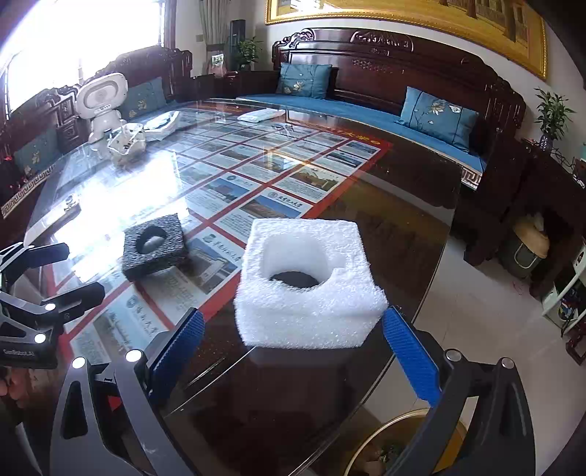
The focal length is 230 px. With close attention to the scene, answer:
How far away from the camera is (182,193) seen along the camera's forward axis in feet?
0.95

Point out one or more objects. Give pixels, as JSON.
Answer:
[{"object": "white foam block", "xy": [310, 284]}, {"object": "gold-rimmed bin", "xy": [403, 443]}]

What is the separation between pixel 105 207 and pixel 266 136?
14.49 inches

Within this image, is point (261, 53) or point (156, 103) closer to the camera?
point (156, 103)

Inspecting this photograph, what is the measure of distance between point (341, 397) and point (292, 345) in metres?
0.05

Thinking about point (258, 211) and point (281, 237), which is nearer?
point (281, 237)

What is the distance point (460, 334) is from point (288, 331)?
89.8 cm

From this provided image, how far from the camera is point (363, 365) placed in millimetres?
141

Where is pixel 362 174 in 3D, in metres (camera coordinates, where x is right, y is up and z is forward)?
(0.119, 0.120, 0.352)

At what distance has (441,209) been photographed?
0.30m

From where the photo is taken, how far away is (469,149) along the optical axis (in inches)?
37.90

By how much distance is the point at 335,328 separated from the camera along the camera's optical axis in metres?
0.12

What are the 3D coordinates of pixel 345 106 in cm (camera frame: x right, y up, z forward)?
(37.1, 95.2, 129.4)

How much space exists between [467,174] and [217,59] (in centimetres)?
220.8

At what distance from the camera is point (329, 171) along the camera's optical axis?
0.35 meters

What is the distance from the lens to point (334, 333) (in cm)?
12.8

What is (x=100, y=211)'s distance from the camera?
0.854ft

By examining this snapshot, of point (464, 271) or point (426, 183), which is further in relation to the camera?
point (464, 271)
